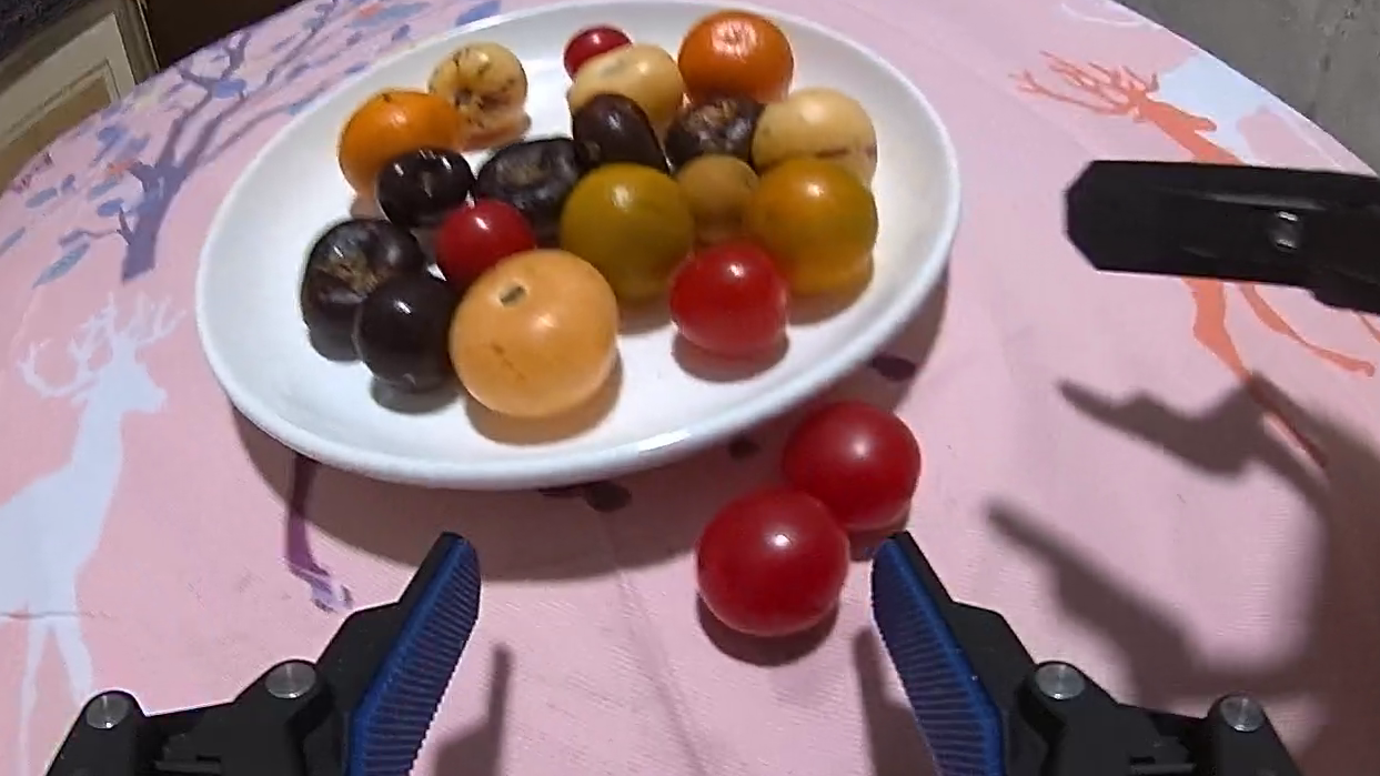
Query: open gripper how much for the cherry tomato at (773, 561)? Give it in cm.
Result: 3.0 cm
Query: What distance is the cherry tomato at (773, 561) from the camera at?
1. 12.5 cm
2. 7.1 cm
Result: 1. 12.5 cm
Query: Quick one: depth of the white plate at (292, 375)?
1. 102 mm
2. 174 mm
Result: 2. 174 mm
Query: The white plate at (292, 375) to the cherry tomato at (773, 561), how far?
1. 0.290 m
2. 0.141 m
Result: 2. 0.141 m
